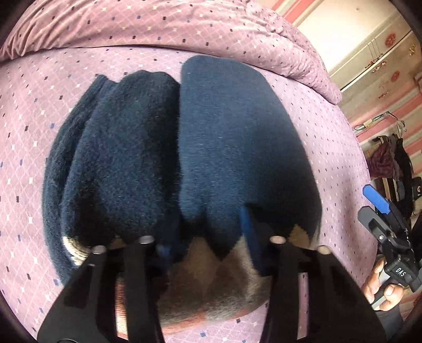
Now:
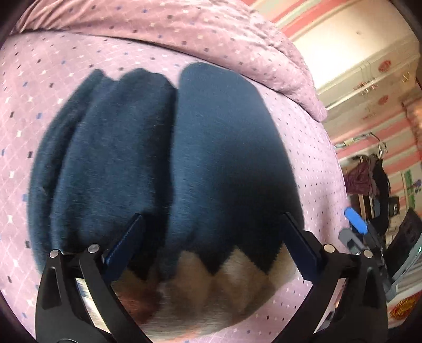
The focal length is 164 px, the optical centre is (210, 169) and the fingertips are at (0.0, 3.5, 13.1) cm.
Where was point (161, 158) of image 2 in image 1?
[167, 146]
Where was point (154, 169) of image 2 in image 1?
[161, 157]
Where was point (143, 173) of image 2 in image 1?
[149, 161]
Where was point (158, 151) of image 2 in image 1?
[163, 140]
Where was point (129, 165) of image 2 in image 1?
[134, 153]
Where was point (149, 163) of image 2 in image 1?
[155, 152]
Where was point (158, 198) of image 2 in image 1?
[164, 184]
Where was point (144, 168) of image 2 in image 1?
[149, 157]
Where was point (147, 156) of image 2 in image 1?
[152, 145]
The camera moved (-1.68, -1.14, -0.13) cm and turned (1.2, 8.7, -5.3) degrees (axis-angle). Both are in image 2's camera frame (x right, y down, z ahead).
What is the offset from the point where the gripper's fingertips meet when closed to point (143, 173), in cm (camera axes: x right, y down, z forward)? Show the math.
In image 1: (149, 161)
Lens distortion: small
Corrected for the turn = (149, 161) rotated by (-1.2, -8.7, 5.3) degrees = (120, 157)
Parallax in x = 120 - 143 = -23 px
Pixels from centre = 120 - 210 = -90 px
Depth = (focal length * move right - pixels from centre * move ahead) / parallax = (164 * (-1.68) - (-90) * (-0.13)) / (-23) = (-275.52 - 11.7) / (-23) = -287.22 / (-23) = 12.5 cm
Right of the camera ≈ -5.4 cm
Down from the camera ≈ 0.4 cm
From the fingertips = (right, down, depth) - fingertips = (-5.4, 0.4, 12.5) - (0.0, 3.5, 13.1) = (-5.4, -3.1, -0.6) cm
Between the fingers? no
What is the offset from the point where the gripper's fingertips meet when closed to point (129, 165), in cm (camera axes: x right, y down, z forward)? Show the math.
In image 1: (134, 153)
Lens distortion: small
Corrected for the turn = (134, 153) rotated by (-1.2, -8.7, 5.3) degrees = (103, 146)
Parallax in x = 103 - 129 = -26 px
Pixels from centre = 103 - 210 = -107 px
Depth = (focal length * move right - pixels from centre * move ahead) / parallax = (164 * (-1.68) - (-107) * (-0.13)) / (-26) = (-275.52 - 13.91) / (-26) = -289.43 / (-26) = 11.1 cm
Right of the camera ≈ -6.0 cm
Down from the camera ≈ -0.3 cm
From the fingertips = (right, down, depth) - fingertips = (-6.0, -0.3, 11.1) - (0.0, 3.5, 13.1) = (-6.0, -3.8, -2.0) cm
Between the fingers? no
